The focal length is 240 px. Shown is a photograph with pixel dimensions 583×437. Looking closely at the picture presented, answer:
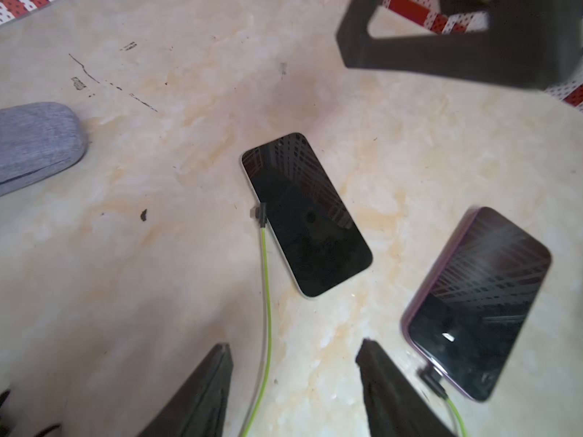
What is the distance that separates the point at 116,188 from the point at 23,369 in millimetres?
141

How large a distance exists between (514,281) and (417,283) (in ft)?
0.267

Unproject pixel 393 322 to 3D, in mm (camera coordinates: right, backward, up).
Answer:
(82, -198, -78)

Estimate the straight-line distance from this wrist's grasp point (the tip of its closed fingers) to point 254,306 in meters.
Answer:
0.109

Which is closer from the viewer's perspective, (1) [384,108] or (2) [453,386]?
(2) [453,386]

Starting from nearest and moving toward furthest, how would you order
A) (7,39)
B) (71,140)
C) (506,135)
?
(71,140), (506,135), (7,39)

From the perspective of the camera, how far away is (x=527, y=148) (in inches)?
10.58

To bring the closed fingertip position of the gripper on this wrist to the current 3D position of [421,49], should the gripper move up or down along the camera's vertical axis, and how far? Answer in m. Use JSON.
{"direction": "up", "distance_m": 0.101}

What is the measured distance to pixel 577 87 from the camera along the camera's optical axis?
11.55 inches

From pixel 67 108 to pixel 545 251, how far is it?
457 millimetres

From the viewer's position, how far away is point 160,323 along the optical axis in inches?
7.57

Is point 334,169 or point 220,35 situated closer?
point 334,169

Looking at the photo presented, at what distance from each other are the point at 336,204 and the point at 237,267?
0.341 ft

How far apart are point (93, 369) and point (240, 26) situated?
0.386 metres

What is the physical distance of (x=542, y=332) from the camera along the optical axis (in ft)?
0.650

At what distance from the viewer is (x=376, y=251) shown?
0.219 m

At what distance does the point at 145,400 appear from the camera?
0.174 metres

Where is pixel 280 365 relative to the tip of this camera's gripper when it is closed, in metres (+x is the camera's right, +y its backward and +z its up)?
(-0.009, -0.089, -0.053)

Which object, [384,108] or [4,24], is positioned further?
[4,24]

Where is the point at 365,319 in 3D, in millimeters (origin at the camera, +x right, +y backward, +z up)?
(60, -198, -76)

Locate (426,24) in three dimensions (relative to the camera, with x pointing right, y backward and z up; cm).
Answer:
(22.2, -39.6, 29.8)

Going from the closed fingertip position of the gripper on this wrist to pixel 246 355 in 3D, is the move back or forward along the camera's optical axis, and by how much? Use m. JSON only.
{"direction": "forward", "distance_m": 0.090}

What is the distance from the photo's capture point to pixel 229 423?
17.0 centimetres

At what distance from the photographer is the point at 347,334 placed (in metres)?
0.193

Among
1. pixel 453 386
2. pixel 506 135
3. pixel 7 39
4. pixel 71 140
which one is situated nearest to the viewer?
pixel 453 386

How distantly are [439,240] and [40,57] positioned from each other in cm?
48.8

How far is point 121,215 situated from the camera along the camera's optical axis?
0.735ft
